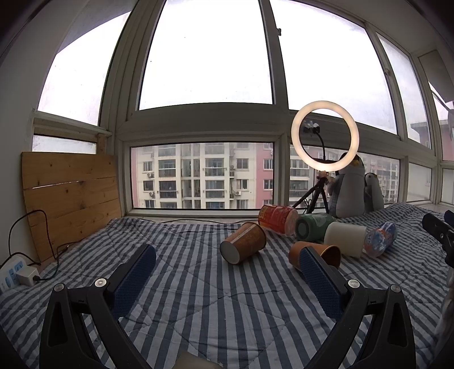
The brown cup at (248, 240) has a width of 0.059 m.
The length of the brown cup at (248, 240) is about 0.102 m.
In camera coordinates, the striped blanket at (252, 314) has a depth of 0.196 m.
